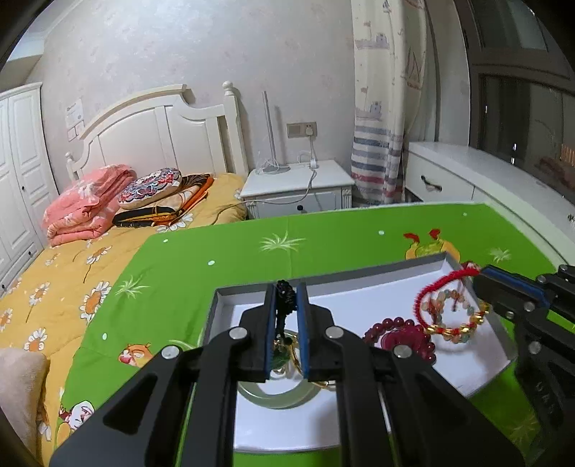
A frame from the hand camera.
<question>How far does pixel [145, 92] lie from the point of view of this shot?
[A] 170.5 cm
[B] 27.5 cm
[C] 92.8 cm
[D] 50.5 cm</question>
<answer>[C] 92.8 cm</answer>
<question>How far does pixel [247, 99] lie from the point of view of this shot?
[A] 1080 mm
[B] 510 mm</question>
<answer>[A] 1080 mm</answer>
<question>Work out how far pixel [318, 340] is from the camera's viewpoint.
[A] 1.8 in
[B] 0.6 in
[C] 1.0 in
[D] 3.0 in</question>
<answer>[D] 3.0 in</answer>
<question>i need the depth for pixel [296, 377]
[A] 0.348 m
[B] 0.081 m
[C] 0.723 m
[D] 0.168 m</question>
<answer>[D] 0.168 m</answer>
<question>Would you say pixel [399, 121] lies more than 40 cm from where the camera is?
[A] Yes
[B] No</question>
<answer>[A] Yes</answer>
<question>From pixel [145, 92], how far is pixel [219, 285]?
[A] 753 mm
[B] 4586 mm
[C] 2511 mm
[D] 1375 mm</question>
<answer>[D] 1375 mm</answer>
